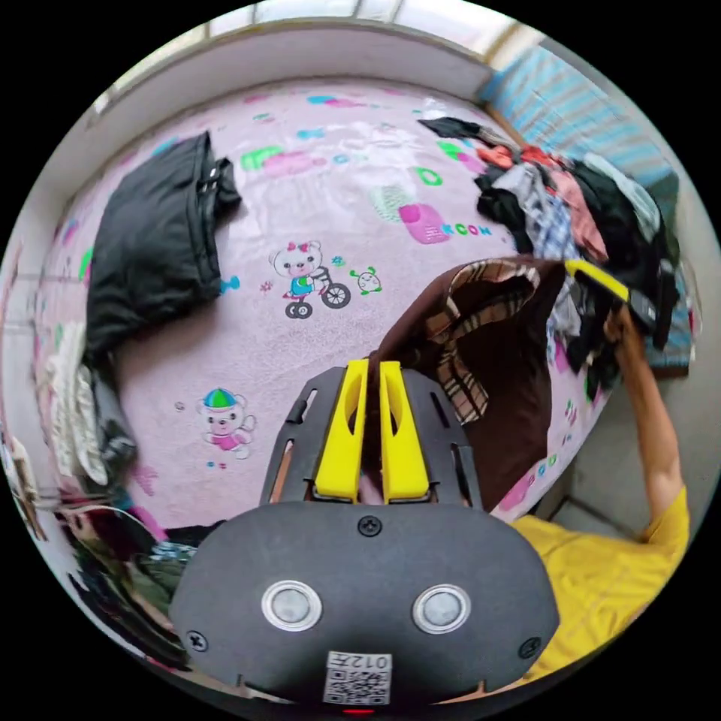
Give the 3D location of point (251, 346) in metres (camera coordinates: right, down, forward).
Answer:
(-0.226, -0.042, 0.391)

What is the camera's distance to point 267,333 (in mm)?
399

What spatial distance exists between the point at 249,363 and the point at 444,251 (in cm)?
55.7

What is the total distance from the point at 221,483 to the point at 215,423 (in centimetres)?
13.6

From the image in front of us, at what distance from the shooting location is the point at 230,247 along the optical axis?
1.279 ft

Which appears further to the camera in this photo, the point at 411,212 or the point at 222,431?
the point at 411,212

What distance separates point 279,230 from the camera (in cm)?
41.5

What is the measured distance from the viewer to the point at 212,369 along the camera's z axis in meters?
0.37

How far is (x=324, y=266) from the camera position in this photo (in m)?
0.43

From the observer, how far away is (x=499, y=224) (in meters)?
0.56

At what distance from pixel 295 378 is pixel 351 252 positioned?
30.9 cm

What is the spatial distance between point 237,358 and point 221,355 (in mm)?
37

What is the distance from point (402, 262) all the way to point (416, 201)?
0.796 ft

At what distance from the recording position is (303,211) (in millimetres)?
429

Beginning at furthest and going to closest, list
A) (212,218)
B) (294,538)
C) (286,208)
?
(286,208), (212,218), (294,538)

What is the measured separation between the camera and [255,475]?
1.221 feet

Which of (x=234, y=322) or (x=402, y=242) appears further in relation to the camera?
(x=402, y=242)

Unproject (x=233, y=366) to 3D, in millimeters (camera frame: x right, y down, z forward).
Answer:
(-263, -1, 380)

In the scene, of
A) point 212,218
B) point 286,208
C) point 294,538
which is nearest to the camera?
point 294,538

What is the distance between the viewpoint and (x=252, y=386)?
38.6 centimetres

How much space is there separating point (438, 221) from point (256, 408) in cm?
67.7

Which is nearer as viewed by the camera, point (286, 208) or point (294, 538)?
point (294, 538)

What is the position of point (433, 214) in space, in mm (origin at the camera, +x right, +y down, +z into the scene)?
(206, -450, 505)
